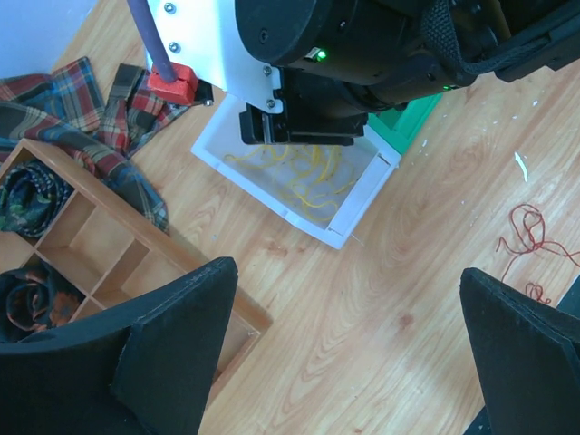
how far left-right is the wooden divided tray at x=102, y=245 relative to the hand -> It's 0.300 m to the left.
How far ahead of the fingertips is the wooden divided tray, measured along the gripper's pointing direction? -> Roughly 0.192 m ahead of the tips.
